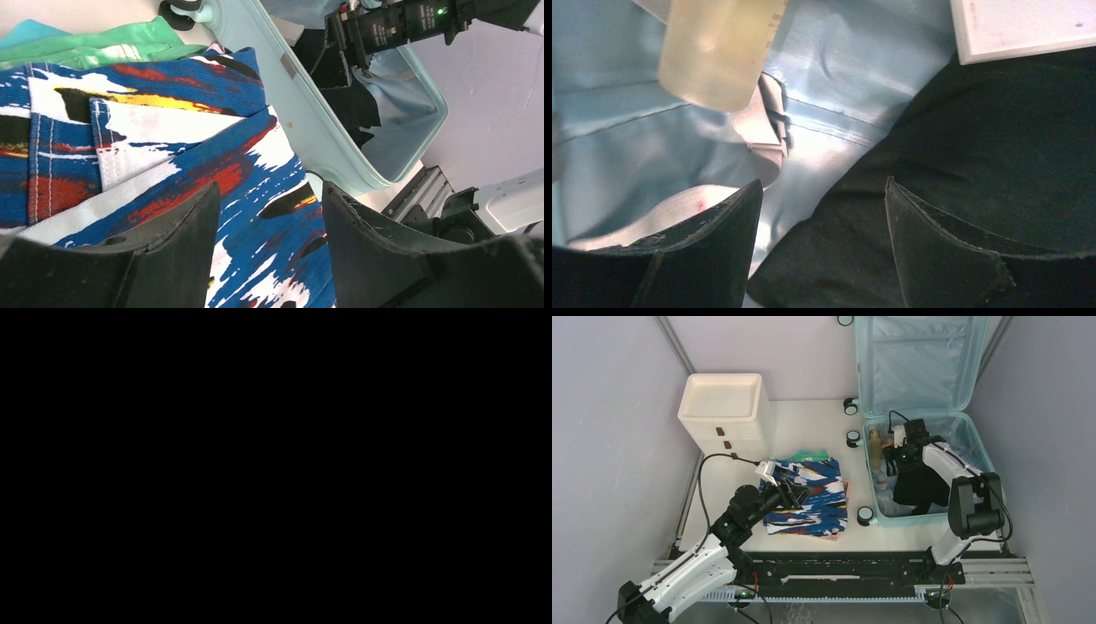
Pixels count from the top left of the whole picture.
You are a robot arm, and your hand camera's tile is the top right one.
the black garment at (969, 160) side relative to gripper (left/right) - right
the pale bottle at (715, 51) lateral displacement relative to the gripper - left: 5 cm
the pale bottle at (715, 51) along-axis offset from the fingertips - 3 cm
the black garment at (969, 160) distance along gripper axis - 1 cm
